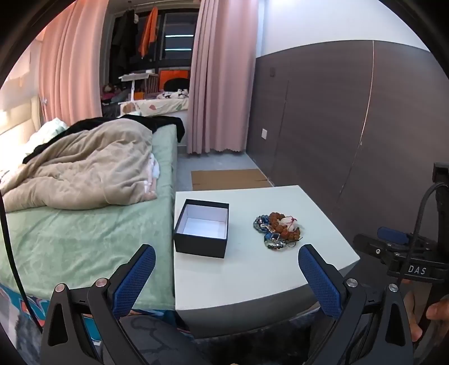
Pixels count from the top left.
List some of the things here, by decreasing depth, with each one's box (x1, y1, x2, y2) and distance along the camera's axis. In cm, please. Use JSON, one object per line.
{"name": "pink curtain", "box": [187, 0, 258, 153], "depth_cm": 135.5}
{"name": "black cloth", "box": [23, 114, 185, 164], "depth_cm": 117.4}
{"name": "black open box", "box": [174, 199, 229, 258], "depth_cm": 41.0}

